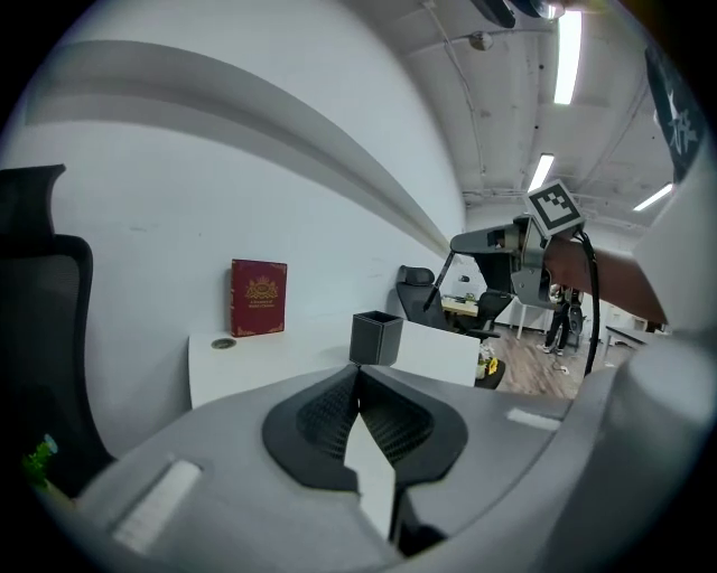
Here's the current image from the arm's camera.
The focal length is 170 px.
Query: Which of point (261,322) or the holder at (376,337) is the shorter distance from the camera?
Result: the holder at (376,337)
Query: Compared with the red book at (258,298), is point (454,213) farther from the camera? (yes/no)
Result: yes
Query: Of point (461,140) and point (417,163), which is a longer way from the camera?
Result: point (461,140)
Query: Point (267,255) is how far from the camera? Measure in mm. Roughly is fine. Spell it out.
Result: five hundred twenty-one millimetres
